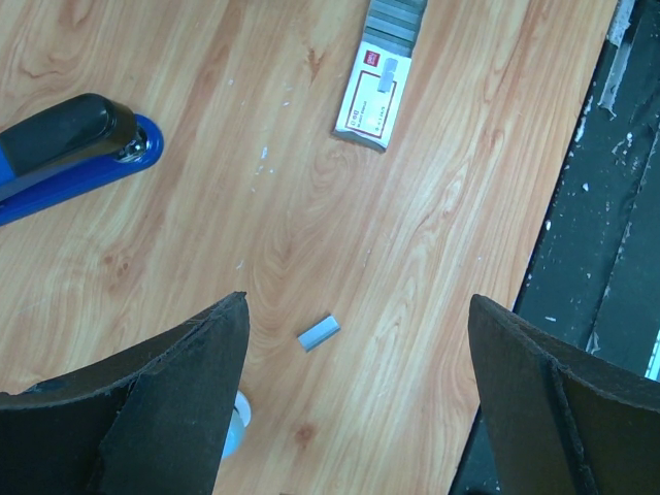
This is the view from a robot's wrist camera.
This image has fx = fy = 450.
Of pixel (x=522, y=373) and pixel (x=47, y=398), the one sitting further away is pixel (x=522, y=373).
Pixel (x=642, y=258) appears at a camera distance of 13 in.
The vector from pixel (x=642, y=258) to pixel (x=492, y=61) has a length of 8 in.
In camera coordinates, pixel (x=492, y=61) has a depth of 13 in.
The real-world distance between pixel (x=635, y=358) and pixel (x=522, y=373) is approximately 12 in.
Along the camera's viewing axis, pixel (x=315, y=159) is 13 in out.
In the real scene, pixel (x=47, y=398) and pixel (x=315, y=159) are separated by 11 in, point to point.
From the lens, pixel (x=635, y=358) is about 13 in away.
